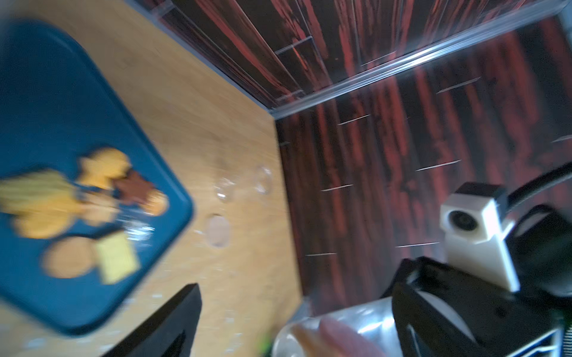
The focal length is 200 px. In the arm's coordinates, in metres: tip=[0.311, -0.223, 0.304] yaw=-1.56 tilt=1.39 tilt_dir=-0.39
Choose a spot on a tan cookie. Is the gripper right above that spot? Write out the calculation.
Tan cookie: at (68, 262)
Spot straight below the gripper: (18, 323)
Gap right in the image ≈ 0.005 m
Gap up in the image ≈ 0.052 m
Image right, in the arm's axes = (cos(yaw), sin(yaw)) = (cos(-1.56), sin(-1.56)) = (0.011, -1.000)
Image up, in the arm's axes = (-sin(yaw), cos(yaw)) = (1.000, 0.011)
Move = gap right × image right + gap up × image up = 0.005 × (0.011, -1.000) + 0.052 × (1.000, 0.011) = (0.052, -0.004) m
New position = tip + move = (0.311, -0.223) + (0.052, -0.004) = (0.363, -0.227) m
Distance to move = √(0.052² + (-0.004)²) = 0.052 m
Lined up (within 0.02 m)? 0.052 ≥ 0.02, so no
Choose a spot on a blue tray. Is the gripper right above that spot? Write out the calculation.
Blue tray: at (64, 115)
Spot straight below the gripper: (18, 323)
Gap right in the image ≈ -0.082 m, after correcting for the viewing angle (in raw pixels, the point is right of the landing spot)
Gap up in the image ≈ 0.195 m
Image right, in the arm's axes = (cos(yaw), sin(yaw)) = (cos(-1.56), sin(-1.56)) = (0.011, -1.000)
Image up, in the arm's axes = (-sin(yaw), cos(yaw)) = (1.000, 0.011)
Move = gap right × image right + gap up × image up = -0.082 × (0.011, -1.000) + 0.195 × (1.000, 0.011) = (0.194, 0.084) m
New position = tip + move = (0.311, -0.223) + (0.194, 0.084) = (0.505, -0.139) m
Distance to move = √(0.194² + 0.084²) = 0.211 m
Lined up (within 0.02 m)? 0.211 ≥ 0.02, so no
